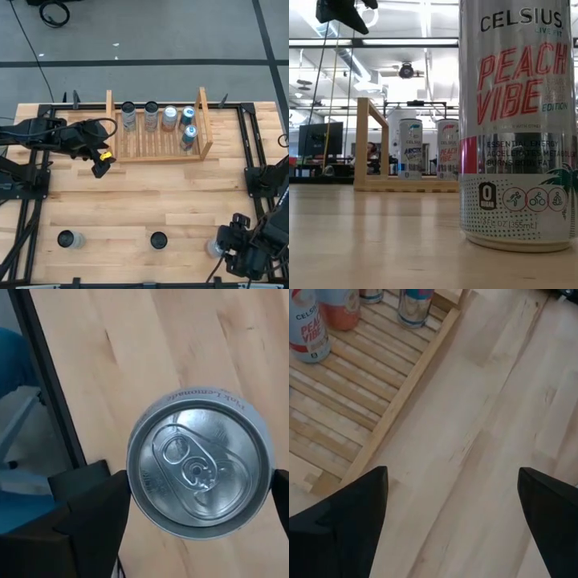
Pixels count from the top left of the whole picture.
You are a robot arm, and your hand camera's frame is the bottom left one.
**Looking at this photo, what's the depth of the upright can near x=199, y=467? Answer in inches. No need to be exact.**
4 inches

